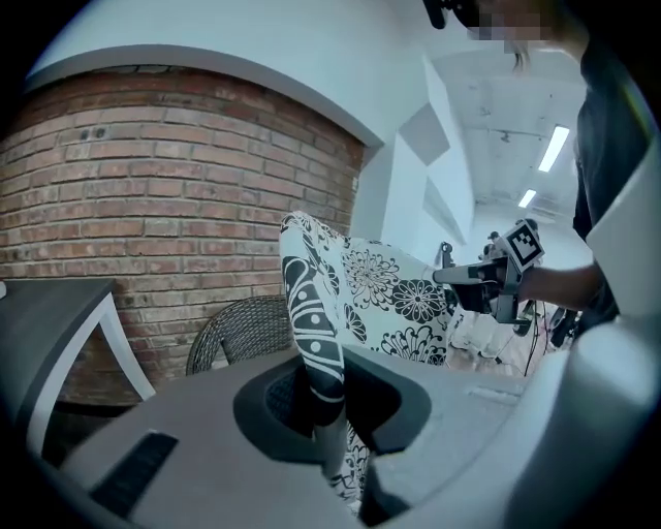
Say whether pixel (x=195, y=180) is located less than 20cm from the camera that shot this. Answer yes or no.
No
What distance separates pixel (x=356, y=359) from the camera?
8.0cm, roughly.
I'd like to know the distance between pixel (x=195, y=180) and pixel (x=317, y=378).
They're about 54.8cm apart.
